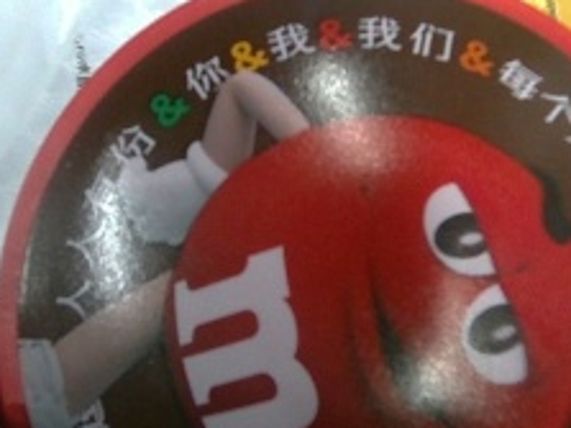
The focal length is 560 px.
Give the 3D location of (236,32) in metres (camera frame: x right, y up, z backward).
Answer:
(-0.006, 0.022, -0.065)

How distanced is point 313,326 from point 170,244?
0.062 ft

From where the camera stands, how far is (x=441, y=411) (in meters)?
0.063

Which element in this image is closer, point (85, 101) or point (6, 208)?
point (85, 101)

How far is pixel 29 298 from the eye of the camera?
64 mm

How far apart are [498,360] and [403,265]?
1.5 centimetres

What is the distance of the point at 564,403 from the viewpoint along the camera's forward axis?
6.3cm

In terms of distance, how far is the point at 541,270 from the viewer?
0.211 feet

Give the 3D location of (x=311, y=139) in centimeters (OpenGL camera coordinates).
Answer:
(0.3, 0.9, -6.5)

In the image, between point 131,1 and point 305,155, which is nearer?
point 305,155

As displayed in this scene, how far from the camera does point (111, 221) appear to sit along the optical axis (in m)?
0.064

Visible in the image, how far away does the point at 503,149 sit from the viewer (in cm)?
6.5

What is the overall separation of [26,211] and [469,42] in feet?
0.184

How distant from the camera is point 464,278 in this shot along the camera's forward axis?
64 mm

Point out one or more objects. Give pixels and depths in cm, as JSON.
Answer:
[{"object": "round candy jar", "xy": [372, 265], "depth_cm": 6.4}]

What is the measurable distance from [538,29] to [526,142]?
14 mm

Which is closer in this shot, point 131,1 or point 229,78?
point 229,78

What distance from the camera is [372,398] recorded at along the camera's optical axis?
6.3 centimetres
